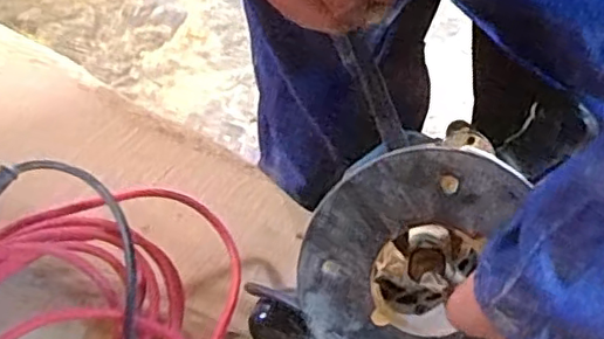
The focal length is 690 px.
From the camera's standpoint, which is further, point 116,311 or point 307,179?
point 307,179

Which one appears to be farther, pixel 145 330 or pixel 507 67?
pixel 507 67

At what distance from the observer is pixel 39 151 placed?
26.30 inches

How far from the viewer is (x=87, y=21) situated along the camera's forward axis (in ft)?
4.997

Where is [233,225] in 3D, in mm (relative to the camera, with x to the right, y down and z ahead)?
(-63, 52, 640)

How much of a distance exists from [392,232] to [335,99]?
184 millimetres

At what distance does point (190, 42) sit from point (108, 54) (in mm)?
166

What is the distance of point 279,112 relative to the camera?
2.023ft

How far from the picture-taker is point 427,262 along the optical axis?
422 mm

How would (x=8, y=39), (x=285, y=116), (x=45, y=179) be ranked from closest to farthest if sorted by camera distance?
(x=45, y=179)
(x=285, y=116)
(x=8, y=39)

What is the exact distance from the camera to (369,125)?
56.2 centimetres

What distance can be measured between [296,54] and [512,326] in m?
0.296

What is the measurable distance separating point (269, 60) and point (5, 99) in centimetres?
29.7

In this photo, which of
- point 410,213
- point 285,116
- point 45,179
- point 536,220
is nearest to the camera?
point 536,220

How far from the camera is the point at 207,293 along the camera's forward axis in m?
0.597

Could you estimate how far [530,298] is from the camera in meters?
0.335

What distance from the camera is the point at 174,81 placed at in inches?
55.51

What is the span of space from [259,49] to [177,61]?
876 millimetres

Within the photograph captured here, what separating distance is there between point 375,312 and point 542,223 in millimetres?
122

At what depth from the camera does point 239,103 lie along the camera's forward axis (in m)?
1.347

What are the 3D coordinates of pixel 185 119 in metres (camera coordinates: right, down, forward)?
(-0.220, -0.093, 1.344)

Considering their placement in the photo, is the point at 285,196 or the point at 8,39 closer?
the point at 285,196

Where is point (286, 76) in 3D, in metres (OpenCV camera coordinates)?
(-0.012, -0.075, 0.575)
